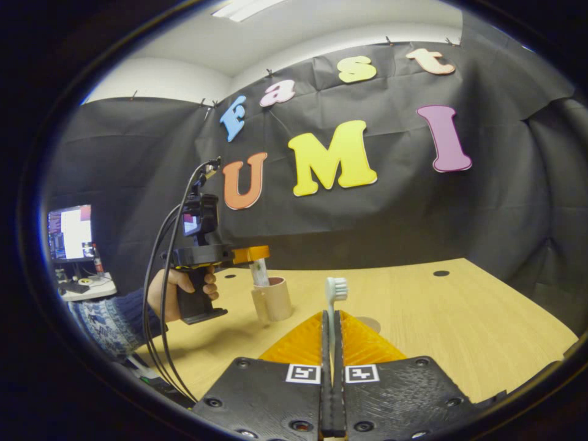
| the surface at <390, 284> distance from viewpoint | 45cm. |
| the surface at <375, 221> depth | 66cm. |
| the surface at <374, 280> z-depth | 51cm. |
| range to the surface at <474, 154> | 41cm. |
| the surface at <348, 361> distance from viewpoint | 7cm. |
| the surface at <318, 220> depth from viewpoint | 78cm. |
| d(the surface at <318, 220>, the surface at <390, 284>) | 41cm. |
